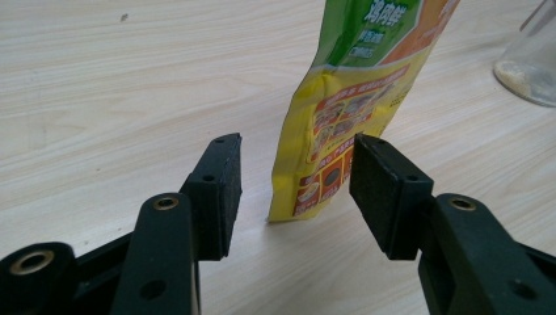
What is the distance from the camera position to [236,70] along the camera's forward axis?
257 millimetres

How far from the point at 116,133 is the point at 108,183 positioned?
0.136 ft

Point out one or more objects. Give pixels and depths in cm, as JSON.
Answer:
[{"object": "jar", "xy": [531, 72], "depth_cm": 26.7}]

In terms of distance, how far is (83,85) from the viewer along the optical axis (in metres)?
0.224

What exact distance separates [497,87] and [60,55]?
16.38 inches

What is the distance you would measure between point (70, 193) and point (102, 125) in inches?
2.20

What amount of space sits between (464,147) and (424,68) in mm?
107

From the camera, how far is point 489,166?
0.221m

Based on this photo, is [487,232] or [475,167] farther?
[475,167]

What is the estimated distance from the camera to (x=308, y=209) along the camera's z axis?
0.162 m

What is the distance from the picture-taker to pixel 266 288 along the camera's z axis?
149mm

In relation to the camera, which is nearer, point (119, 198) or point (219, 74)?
point (119, 198)

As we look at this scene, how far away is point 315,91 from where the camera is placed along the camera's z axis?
9.2 centimetres

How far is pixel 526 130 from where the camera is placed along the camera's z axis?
25.3 centimetres

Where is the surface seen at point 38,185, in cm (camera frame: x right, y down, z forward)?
(-14.3, 1.7, 16.9)

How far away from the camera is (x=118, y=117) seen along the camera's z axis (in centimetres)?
20.8

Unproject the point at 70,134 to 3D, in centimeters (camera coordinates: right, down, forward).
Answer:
(-14.3, -1.6, 19.4)

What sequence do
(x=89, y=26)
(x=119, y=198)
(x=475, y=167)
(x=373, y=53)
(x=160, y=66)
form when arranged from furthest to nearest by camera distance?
(x=89, y=26) > (x=160, y=66) > (x=475, y=167) > (x=119, y=198) > (x=373, y=53)
